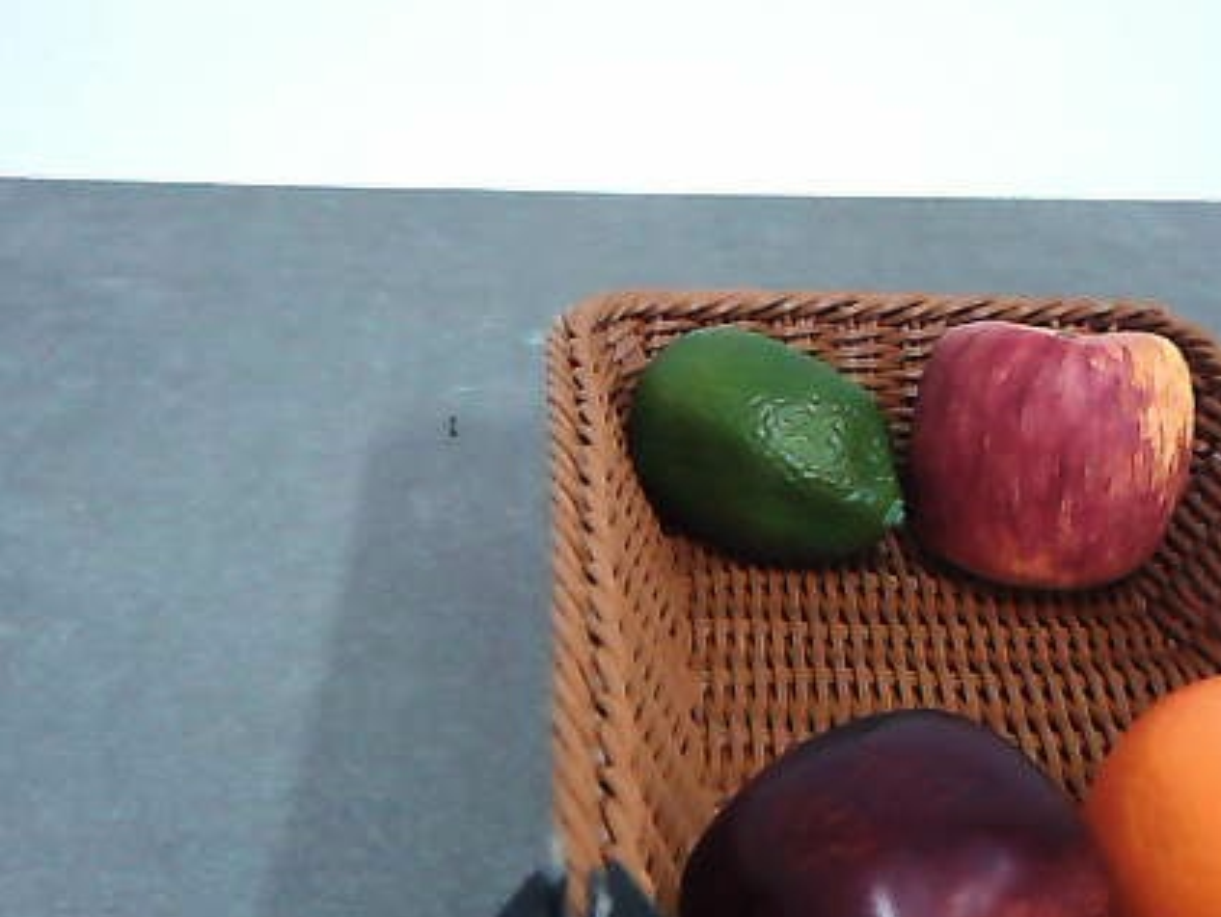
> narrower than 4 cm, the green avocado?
nope
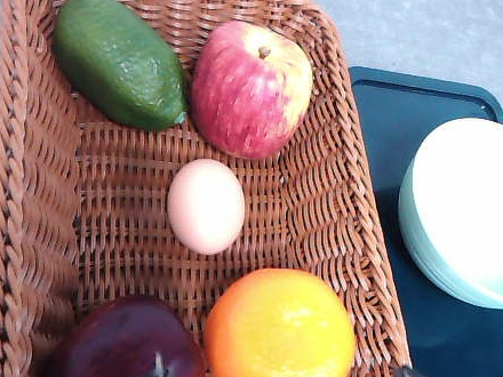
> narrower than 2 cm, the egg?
nope
